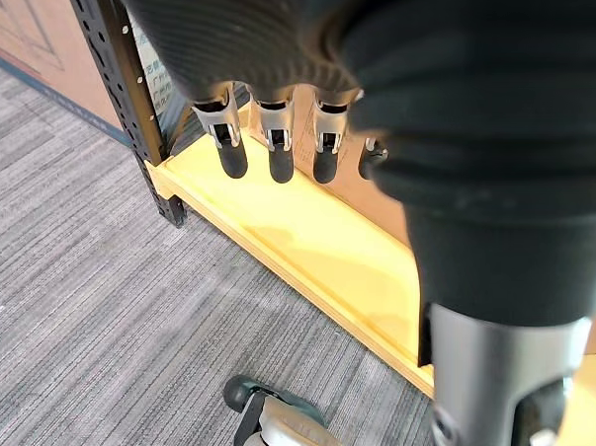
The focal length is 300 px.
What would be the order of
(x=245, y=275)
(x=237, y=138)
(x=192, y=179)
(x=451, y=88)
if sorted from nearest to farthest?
(x=451, y=88), (x=237, y=138), (x=192, y=179), (x=245, y=275)

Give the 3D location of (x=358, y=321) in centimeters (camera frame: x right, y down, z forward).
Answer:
(8.3, 13.5, 40.1)

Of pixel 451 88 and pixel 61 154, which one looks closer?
pixel 451 88

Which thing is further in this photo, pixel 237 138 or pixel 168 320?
pixel 168 320

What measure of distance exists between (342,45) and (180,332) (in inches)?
22.92

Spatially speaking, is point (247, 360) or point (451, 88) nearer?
point (451, 88)

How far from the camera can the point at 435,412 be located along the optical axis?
63mm

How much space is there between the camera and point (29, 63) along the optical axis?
2.037 ft

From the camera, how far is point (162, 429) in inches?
19.12

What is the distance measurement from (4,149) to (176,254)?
427 mm

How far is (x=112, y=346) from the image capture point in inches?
20.46

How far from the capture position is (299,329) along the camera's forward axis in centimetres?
57.6

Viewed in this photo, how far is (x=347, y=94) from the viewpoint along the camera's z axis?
0.339 ft

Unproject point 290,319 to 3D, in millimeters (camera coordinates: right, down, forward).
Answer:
(-15, 190, 582)

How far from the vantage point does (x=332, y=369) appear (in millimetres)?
558

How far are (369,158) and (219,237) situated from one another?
0.515 meters

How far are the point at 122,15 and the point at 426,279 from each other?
0.372 metres

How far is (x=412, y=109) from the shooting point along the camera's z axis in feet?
0.166

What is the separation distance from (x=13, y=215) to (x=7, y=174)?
100 mm

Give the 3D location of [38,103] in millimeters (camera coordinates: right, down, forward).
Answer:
(-595, -275, 705)

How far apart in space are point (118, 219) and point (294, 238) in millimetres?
402

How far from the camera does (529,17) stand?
37 millimetres

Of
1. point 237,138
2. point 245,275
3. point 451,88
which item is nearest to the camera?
point 451,88
